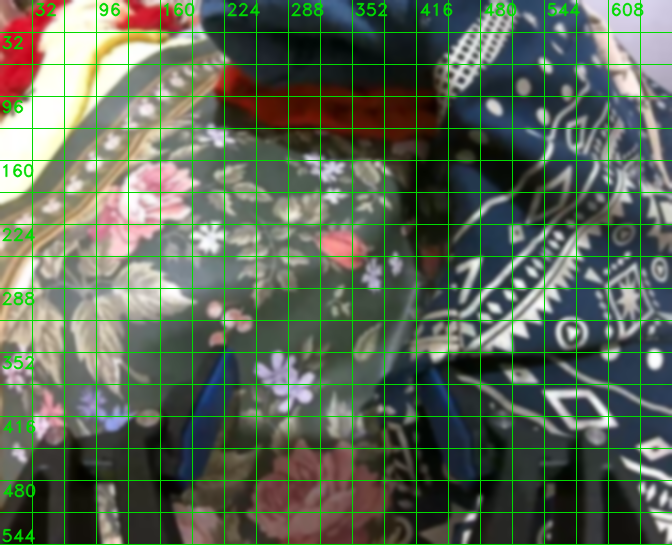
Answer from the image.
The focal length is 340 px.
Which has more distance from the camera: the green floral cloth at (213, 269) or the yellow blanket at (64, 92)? The yellow blanket
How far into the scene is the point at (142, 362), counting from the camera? 10.1 centimeters
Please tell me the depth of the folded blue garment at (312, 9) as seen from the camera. 11.2 centimeters
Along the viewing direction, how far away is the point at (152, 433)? 6.6 centimeters
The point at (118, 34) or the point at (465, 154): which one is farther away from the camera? The point at (118, 34)
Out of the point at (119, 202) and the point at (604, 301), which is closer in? The point at (604, 301)
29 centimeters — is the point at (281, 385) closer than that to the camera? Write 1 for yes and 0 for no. 1
